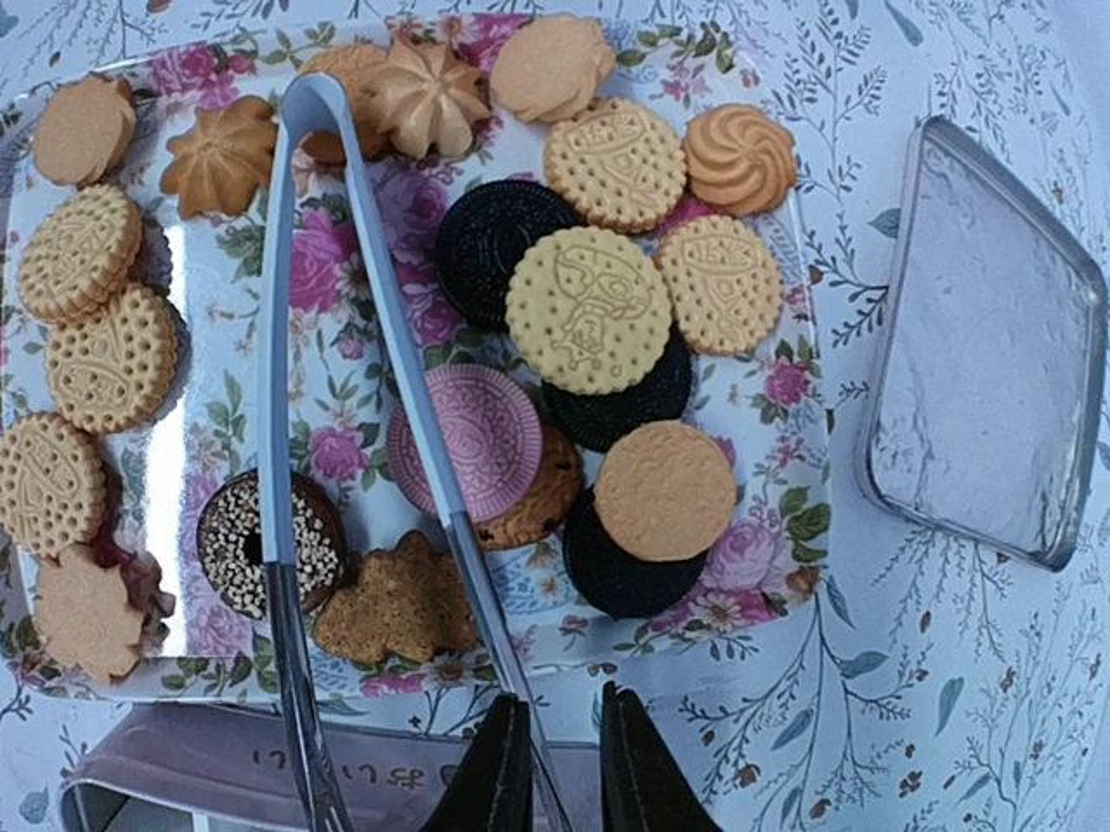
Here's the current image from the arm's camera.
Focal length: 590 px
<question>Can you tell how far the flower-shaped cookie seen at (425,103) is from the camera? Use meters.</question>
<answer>Around 0.157 meters.</answer>
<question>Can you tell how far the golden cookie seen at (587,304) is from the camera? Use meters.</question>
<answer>Around 0.162 meters.</answer>
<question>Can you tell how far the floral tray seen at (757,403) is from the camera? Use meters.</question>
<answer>Around 0.197 meters.</answer>
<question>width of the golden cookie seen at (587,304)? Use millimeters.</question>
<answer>Roughly 47 millimeters.</answer>
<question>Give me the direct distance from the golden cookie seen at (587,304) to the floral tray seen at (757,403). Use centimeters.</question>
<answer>Roughly 7.5 centimeters in a straight line.</answer>
